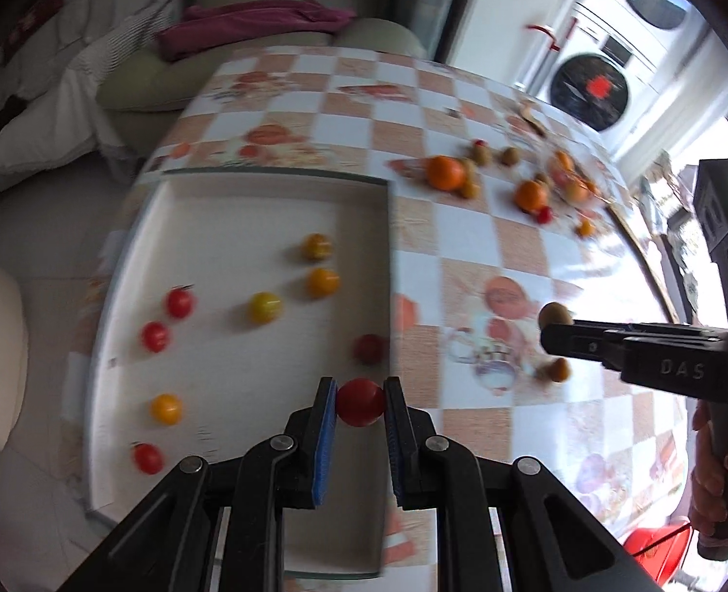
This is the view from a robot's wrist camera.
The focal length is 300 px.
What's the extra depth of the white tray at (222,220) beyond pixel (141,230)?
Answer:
I'd say 43 mm.
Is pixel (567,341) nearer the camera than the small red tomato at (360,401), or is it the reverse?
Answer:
The small red tomato at (360,401) is closer to the camera.
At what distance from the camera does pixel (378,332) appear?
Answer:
215 mm, roughly.
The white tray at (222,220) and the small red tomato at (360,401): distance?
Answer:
Best guess: 204 mm.
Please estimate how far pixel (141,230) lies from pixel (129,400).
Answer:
About 135 mm.
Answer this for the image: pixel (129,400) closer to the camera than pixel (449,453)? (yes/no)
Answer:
No
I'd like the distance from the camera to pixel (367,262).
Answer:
Roughly 237 mm.
